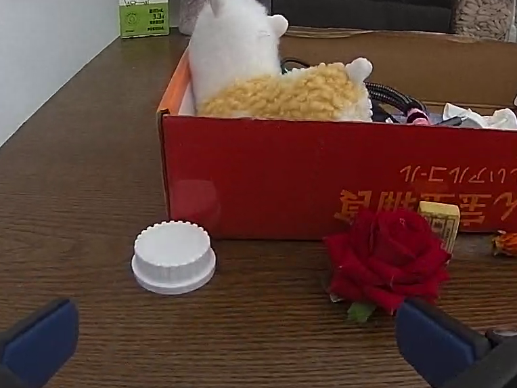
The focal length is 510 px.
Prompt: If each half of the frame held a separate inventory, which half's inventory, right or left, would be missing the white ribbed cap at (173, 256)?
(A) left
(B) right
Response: B

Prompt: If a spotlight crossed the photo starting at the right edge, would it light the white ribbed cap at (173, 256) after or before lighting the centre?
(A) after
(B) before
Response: A

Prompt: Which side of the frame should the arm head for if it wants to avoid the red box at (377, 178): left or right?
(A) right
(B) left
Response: B

